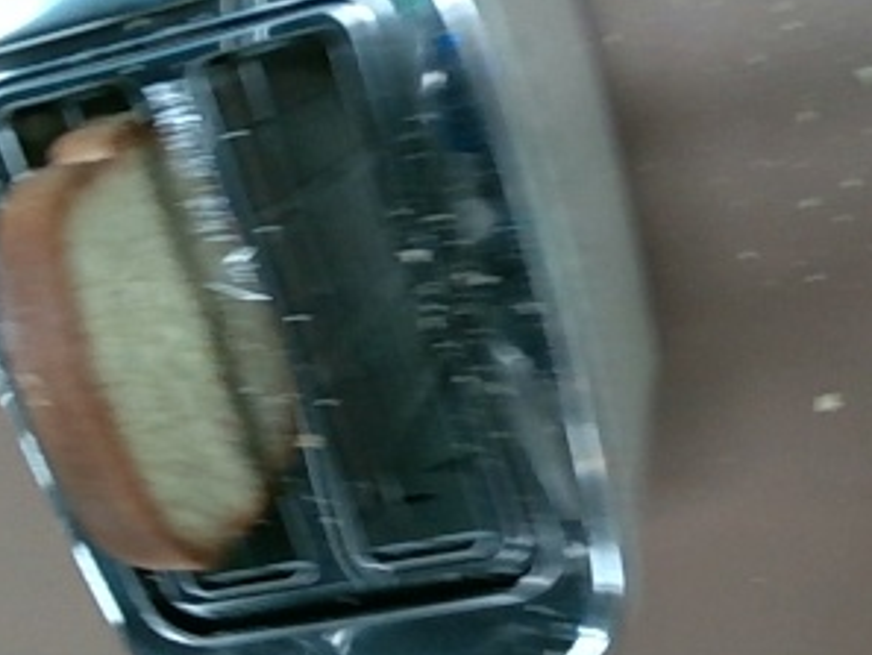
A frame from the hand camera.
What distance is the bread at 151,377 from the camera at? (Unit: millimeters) 261 millimeters
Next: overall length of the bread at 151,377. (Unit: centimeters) 10.2 centimeters
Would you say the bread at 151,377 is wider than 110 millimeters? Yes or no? No
